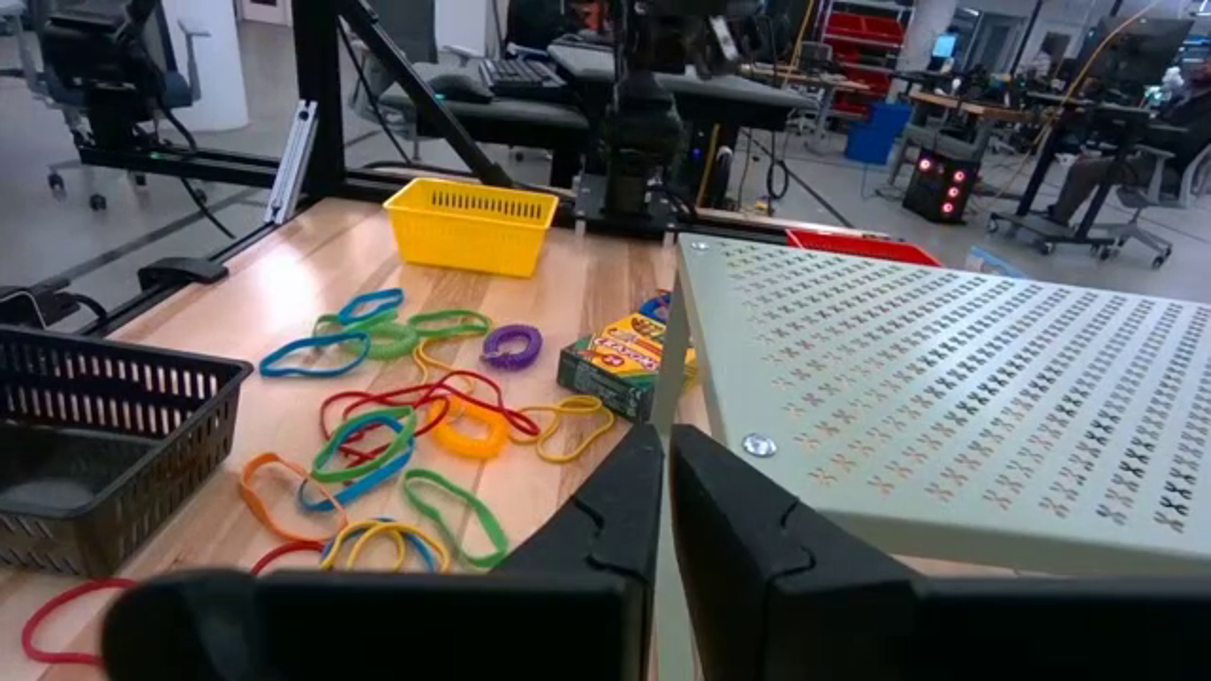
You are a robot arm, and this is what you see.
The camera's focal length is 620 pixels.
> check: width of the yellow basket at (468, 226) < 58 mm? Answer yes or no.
No
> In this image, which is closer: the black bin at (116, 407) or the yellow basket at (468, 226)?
The black bin
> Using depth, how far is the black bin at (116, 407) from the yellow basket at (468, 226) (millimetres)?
309 mm
